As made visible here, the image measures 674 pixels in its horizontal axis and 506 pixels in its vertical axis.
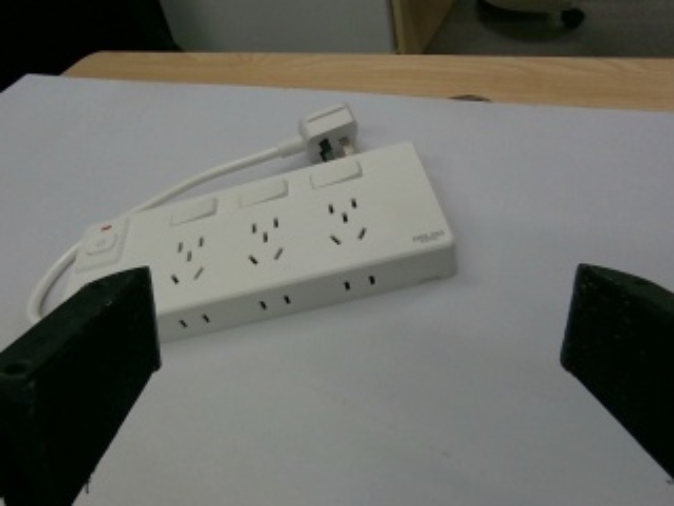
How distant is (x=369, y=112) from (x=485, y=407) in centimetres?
23.2

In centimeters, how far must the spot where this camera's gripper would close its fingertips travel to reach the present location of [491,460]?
10.9

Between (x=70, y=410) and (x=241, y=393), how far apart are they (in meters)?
0.16

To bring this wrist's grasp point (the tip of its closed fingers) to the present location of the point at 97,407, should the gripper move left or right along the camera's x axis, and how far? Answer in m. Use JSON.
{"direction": "left", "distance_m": 0.042}

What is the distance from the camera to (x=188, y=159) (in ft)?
1.17

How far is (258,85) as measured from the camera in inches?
18.08

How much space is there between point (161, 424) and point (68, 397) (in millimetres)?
167

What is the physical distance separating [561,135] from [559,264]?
0.333 ft

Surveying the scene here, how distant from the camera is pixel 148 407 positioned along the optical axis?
0.720 ft

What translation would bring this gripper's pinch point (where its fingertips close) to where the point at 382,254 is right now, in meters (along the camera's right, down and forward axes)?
(0.017, -0.006, 0.108)

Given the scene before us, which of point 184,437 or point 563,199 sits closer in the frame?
point 184,437

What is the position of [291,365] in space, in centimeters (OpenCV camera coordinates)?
(-2.2, 5.4, 21.9)

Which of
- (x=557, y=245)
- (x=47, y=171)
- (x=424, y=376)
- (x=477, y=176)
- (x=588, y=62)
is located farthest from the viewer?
(x=47, y=171)

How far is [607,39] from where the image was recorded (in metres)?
1.41

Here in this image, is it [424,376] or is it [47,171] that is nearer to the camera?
[424,376]

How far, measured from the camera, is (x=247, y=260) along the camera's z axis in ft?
0.78

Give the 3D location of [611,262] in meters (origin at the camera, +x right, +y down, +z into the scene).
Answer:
(0.129, 0.004, 0.219)

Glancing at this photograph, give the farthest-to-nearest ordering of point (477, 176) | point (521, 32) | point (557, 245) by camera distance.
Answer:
point (521, 32) > point (477, 176) > point (557, 245)

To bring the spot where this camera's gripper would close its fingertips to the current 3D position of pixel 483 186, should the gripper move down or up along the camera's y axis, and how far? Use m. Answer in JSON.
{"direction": "up", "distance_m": 0.045}

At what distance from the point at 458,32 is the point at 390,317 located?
5.505ft

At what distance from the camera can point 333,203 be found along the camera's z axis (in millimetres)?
250

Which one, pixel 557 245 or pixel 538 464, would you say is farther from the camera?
pixel 557 245

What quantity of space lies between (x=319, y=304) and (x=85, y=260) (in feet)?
0.47

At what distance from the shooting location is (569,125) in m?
0.29

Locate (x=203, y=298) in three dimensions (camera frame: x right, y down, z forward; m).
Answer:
(-0.067, 0.023, 0.226)

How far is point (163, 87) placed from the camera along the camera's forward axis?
0.46 m

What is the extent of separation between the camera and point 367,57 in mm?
444
